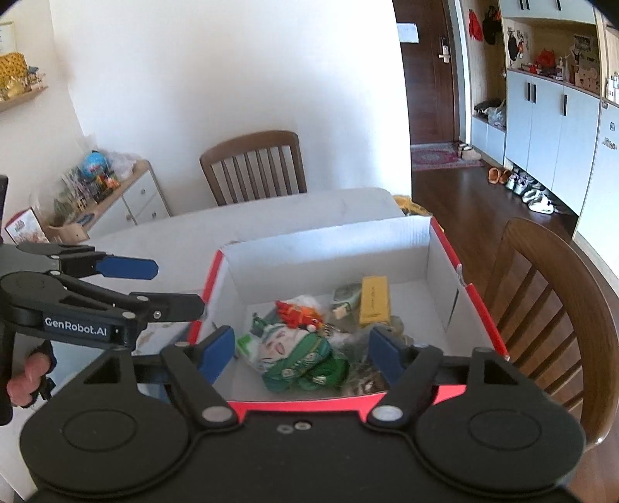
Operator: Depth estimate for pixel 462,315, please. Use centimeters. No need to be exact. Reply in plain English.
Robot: From where the picture was taken, pixel 462,315 is about 26 centimeters away.
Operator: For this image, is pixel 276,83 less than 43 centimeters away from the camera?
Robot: Nope.
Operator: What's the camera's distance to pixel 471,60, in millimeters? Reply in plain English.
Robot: The depth of pixel 471,60 is 1863 millimeters.
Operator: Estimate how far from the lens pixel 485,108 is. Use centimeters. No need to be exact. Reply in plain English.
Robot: Along the camera's viewing axis, pixel 485,108 is 204 centimeters out.
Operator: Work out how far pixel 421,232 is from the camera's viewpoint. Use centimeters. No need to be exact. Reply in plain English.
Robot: The distance from the camera to pixel 421,232 is 34 centimeters.
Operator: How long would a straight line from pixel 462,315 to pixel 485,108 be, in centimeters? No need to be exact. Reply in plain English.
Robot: Pixel 485,108 lies at a distance from pixel 462,315 of about 283 centimeters.
